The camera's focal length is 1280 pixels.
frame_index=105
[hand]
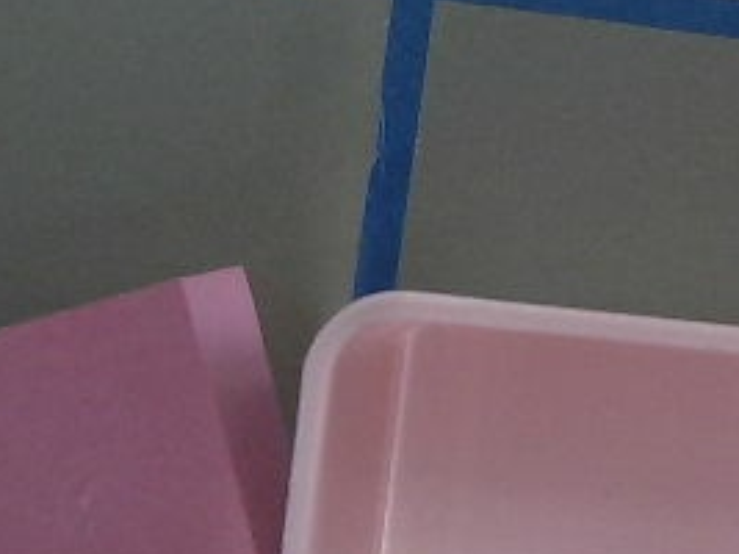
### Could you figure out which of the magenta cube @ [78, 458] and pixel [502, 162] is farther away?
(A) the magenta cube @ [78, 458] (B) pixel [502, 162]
(B)

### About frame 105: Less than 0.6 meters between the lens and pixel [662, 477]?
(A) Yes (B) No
(A)

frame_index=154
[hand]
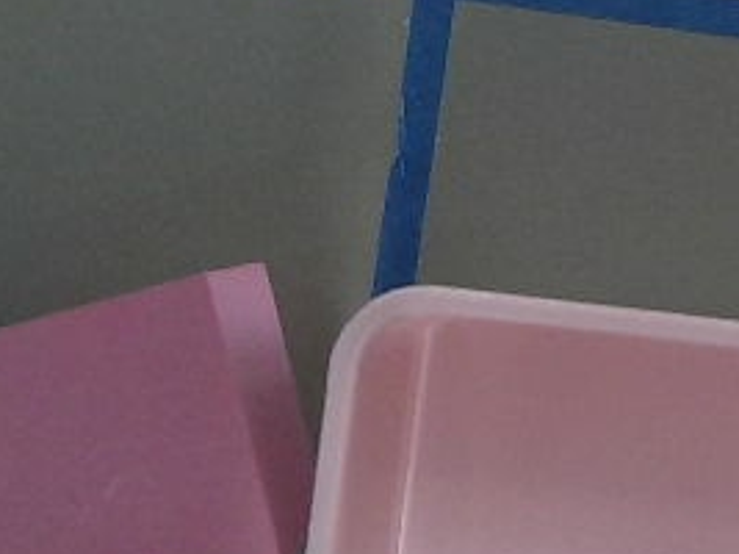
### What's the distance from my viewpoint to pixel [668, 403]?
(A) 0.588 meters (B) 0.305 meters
(B)

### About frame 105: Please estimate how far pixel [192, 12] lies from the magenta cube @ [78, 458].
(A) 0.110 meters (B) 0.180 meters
(A)

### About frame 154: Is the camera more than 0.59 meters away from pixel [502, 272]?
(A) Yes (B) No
(B)

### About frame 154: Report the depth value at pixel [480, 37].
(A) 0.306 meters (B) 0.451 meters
(A)

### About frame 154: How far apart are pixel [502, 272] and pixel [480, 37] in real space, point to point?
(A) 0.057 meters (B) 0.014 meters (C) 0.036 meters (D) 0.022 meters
(A)

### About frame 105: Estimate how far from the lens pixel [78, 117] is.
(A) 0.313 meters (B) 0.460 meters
(A)

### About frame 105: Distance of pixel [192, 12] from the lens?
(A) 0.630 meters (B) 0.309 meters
(B)

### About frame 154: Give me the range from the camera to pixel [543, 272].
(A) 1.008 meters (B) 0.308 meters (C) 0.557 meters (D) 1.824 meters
(B)

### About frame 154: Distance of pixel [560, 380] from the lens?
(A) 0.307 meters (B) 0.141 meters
(A)

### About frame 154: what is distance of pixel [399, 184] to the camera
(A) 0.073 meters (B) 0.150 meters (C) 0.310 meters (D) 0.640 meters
(C)

